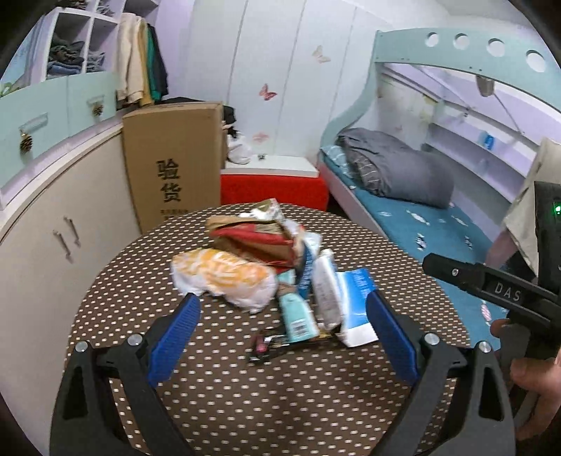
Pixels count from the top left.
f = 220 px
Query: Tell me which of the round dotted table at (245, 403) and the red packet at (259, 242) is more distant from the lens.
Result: the red packet
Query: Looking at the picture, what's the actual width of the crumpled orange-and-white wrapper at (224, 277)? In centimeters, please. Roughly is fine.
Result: It measures about 5cm.
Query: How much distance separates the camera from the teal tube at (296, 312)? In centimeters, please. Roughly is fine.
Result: Close to 22cm.
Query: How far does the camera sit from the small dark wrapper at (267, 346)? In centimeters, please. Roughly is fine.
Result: That's 19cm.
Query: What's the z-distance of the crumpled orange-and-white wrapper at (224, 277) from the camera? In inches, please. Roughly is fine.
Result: It's about 9in away.
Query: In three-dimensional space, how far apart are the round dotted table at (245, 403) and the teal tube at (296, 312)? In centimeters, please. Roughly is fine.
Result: Roughly 11cm in a straight line.
